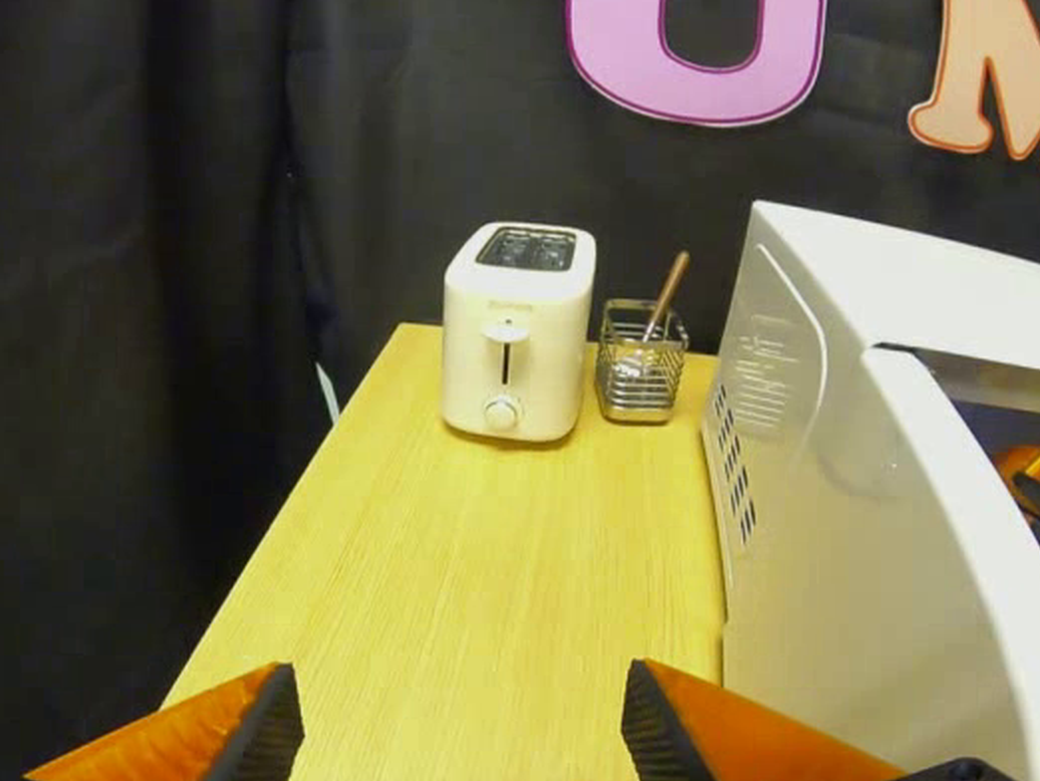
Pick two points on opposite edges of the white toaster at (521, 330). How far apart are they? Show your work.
Real size ≈ 11.8 cm
Opposite edges: (442, 323), (587, 337)
Size in the image = √((587 - 442)² + (337 - 323)²) = 146 px
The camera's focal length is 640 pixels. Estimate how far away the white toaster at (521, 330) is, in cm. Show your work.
Distance = focal length × real size / size in the image = 640 × 11.8 / 146 = 51.7 cm
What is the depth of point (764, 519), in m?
0.35
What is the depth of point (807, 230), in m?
0.38
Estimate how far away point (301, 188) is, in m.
0.70
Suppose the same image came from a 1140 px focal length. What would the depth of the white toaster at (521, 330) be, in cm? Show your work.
Distance = focal length × real size / size in the image = 1140 × 11.8 / 146 = 92.1 cm
